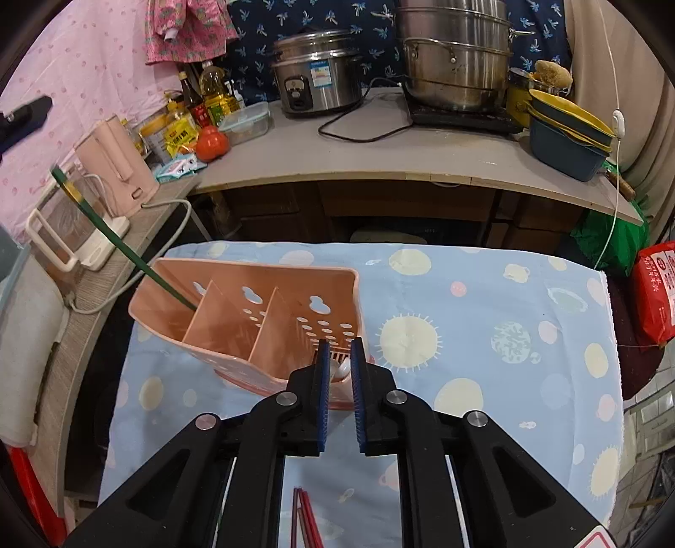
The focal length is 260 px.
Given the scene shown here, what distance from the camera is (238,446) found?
0.205 feet

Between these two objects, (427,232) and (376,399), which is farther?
(427,232)

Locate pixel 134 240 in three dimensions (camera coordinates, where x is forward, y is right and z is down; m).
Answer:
(0.391, -0.401, -0.083)

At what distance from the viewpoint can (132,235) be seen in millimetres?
405

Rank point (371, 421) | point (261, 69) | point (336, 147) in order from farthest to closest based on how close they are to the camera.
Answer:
point (261, 69)
point (336, 147)
point (371, 421)

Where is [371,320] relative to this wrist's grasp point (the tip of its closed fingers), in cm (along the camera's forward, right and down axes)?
(15.7, 3.4, 0.4)

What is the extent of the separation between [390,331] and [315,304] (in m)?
0.121

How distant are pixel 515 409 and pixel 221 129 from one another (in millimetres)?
813

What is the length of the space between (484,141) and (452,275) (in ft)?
1.255

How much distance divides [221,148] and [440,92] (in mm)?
549

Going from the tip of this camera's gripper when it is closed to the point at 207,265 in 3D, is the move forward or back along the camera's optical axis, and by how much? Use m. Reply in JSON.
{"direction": "forward", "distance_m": 0.056}

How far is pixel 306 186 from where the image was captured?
61.9 centimetres

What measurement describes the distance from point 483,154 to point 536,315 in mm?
343

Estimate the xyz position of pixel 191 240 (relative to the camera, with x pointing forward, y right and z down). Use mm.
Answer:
(595, -383, -111)

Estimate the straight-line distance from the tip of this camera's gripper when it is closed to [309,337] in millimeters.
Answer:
110

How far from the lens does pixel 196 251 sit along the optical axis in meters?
0.415

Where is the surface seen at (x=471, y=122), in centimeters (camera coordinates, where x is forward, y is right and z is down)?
(45.5, 29.9, -36.4)

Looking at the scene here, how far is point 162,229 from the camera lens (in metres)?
0.460

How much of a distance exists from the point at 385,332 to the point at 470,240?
0.592 m

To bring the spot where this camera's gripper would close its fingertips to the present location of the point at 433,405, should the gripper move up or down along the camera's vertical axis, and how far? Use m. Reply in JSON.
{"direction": "down", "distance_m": 0.080}

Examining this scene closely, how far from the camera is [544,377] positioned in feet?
0.669

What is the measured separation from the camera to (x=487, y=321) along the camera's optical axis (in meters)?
0.258

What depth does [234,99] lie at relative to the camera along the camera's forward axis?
26.27 inches

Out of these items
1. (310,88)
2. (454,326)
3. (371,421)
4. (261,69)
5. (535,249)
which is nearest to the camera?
(371,421)

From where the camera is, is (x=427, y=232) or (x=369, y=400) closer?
(x=369, y=400)

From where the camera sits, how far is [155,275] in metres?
0.180
